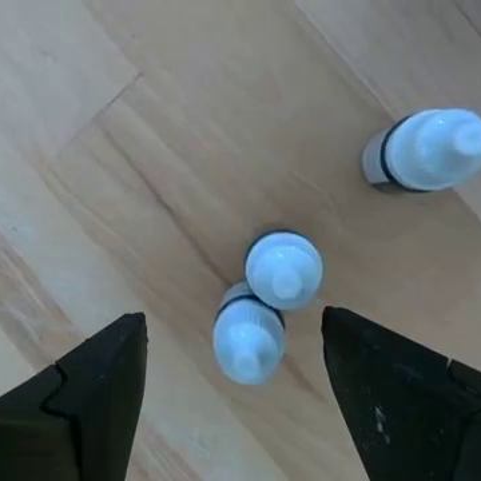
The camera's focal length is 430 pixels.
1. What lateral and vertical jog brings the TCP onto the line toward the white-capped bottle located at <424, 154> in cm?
Right 3.7 cm / up 4.3 cm.
